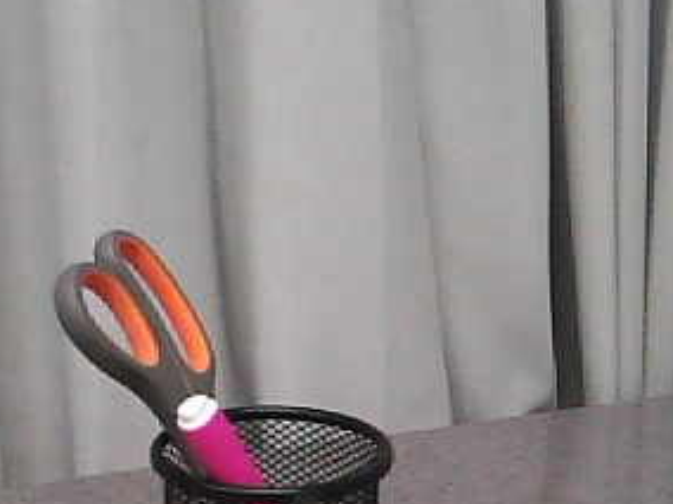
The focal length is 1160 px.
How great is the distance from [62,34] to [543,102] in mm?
309

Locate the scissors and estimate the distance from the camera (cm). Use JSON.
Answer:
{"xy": [140, 325], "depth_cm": 43.2}

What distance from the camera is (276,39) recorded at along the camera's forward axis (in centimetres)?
65.8

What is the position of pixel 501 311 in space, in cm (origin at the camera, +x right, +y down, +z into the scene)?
(10.8, 3.9, 77.6)

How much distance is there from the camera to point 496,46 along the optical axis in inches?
28.95

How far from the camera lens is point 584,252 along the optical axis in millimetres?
780

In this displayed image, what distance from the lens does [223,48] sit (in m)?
0.661

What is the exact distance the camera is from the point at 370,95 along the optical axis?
67.7 cm

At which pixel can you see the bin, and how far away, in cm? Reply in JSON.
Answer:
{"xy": [332, 464], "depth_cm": 44.3}

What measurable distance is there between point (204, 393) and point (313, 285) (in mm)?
268

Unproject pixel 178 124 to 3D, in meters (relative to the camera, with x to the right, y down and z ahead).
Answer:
(-0.087, -0.070, 0.639)

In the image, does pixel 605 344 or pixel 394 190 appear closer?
pixel 394 190

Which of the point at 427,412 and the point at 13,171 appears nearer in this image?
the point at 13,171

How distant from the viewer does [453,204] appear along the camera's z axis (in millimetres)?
747

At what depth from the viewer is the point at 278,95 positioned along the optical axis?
665 mm

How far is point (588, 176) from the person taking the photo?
76.5cm

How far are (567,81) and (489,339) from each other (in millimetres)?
174

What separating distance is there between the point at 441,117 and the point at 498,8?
74 mm

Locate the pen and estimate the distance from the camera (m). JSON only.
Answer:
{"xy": [216, 446], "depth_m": 0.409}

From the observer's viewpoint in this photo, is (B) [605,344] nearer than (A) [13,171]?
No
